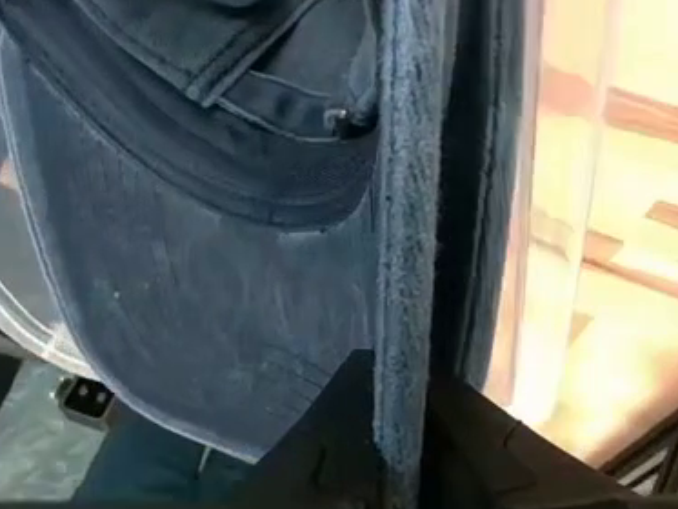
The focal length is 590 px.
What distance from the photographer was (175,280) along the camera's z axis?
0.186m

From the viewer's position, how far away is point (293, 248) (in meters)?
0.173

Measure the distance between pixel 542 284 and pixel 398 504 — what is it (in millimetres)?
272

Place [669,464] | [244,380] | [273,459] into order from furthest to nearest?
[669,464] > [244,380] > [273,459]

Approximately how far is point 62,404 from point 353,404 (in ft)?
1.777

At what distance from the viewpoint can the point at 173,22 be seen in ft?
0.633

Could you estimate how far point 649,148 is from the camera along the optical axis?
0.252 m

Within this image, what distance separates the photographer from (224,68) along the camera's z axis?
19.4cm

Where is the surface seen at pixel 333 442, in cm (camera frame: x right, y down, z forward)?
(-0.1, 2.2, 6.9)

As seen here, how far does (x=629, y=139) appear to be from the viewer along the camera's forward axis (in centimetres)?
25.1

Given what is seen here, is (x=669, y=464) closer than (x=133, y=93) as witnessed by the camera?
No

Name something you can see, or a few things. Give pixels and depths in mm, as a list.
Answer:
- denim hat (393, 229): 69 mm

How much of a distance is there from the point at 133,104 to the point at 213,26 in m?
0.036

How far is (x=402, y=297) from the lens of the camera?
70mm

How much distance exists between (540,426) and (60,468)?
88.88 inches

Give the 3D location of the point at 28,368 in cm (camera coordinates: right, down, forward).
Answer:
(-141.9, 52.0, 267.3)

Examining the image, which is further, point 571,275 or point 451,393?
point 571,275

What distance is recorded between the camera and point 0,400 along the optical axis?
257.7cm
